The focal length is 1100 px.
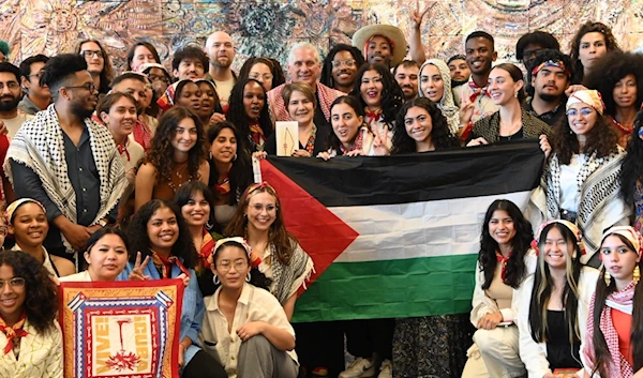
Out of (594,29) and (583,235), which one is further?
(594,29)

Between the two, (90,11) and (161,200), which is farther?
(90,11)

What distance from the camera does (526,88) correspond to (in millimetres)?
7520

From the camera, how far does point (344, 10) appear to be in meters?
10.3

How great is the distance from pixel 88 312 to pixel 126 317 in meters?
0.19

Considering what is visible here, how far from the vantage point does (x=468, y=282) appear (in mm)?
6664

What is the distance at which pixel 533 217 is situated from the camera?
6.61 m

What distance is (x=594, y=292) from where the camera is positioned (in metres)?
5.77

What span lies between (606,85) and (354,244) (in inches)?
73.4

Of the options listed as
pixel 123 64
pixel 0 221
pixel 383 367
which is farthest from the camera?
pixel 123 64

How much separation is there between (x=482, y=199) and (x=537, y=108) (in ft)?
2.80

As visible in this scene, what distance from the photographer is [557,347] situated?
19.5ft

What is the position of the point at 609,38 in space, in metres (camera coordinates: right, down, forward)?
(2.01, -1.05, 7.64)

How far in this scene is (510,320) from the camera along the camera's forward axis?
623 cm

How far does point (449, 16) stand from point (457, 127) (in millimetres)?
3264

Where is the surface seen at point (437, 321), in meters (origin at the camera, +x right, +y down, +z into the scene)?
(0.71, 0.81, 6.65)

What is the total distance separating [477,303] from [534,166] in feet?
2.96

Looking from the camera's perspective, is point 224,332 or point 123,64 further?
point 123,64

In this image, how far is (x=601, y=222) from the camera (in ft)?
20.7

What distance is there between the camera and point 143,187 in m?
6.54

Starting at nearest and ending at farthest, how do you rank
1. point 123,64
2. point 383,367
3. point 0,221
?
point 0,221, point 383,367, point 123,64

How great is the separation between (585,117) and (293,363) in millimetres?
2196

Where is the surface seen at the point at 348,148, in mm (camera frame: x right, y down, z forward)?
(176, -262, 7051)
